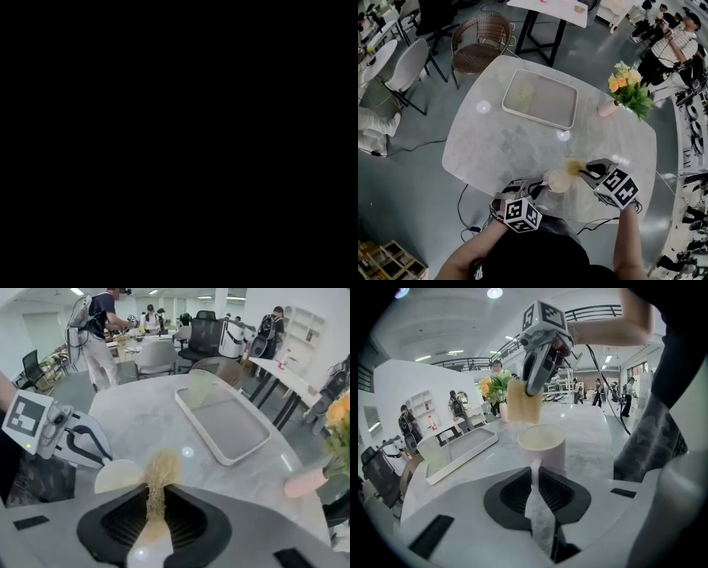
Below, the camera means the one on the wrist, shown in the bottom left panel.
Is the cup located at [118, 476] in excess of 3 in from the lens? yes
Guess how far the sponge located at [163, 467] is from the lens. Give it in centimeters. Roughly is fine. Maybe 11 cm.
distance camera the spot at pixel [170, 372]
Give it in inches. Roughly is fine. Roughly 52 in from the viewpoint.
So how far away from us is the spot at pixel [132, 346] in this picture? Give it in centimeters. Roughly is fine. Maybe 130 cm.
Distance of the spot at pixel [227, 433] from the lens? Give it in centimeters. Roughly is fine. That's 35 cm.
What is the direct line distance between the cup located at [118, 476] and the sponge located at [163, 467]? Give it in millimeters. About 103 mm, straight-line.
